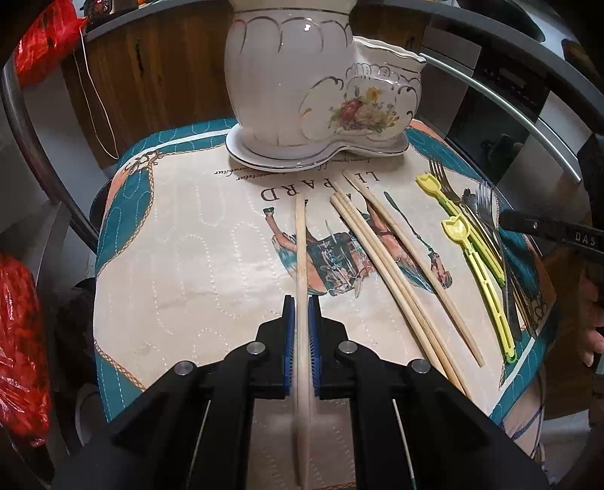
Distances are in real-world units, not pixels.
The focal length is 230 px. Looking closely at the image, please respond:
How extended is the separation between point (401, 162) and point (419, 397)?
9.29 inches

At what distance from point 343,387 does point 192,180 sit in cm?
18.7

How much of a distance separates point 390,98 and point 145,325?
0.235 meters

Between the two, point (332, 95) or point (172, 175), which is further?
point (172, 175)

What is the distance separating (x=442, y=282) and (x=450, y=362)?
2.41 inches

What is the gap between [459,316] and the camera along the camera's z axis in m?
0.126

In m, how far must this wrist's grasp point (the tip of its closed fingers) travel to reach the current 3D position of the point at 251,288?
0.030

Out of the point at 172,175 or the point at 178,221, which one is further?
the point at 172,175

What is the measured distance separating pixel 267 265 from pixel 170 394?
10.1 cm

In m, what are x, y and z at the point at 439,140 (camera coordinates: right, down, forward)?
(0.206, -0.156, 0.268)

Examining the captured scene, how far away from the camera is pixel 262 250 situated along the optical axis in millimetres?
150

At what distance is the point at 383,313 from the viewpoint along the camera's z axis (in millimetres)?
131

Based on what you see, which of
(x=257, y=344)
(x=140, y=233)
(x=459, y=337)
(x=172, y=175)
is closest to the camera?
(x=257, y=344)

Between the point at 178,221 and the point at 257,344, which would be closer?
the point at 257,344

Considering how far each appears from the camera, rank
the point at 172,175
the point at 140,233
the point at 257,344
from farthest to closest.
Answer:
the point at 172,175 → the point at 140,233 → the point at 257,344

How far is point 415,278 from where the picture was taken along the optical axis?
0.477 feet

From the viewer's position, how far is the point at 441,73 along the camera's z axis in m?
0.390

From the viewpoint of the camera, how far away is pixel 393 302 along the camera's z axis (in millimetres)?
136

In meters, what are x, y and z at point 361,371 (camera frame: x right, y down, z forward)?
(0.020, 0.039, 0.064)

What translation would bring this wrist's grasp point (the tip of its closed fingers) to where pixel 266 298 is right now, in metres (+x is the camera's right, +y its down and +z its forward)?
(-0.019, -0.005, 0.001)

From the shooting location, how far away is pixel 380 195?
0.191 metres

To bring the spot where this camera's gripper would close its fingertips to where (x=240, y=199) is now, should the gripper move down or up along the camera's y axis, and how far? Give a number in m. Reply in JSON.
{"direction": "up", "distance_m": 0.072}

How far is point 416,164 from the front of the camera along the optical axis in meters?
0.226

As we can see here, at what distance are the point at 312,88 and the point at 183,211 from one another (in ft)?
0.415

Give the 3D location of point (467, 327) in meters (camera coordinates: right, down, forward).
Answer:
(0.119, 0.057, 0.125)

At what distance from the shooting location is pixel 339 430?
0.092m

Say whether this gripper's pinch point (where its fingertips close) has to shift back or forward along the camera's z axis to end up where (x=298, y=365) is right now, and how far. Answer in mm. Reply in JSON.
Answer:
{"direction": "back", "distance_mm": 20}
